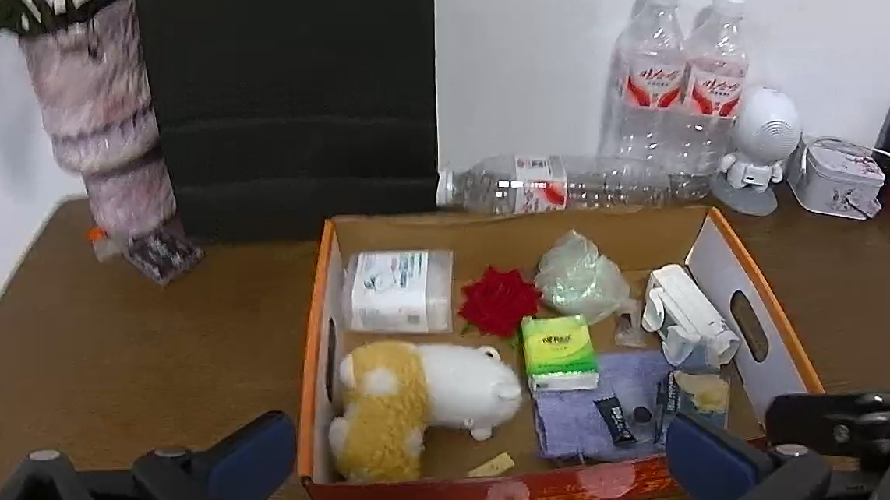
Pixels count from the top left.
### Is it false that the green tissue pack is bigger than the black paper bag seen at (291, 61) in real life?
yes

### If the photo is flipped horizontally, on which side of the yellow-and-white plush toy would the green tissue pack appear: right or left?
left

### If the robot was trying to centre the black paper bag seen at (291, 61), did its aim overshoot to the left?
no

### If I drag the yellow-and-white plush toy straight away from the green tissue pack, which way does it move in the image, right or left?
left

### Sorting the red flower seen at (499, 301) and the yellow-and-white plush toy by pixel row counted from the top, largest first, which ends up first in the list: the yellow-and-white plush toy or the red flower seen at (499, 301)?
the yellow-and-white plush toy

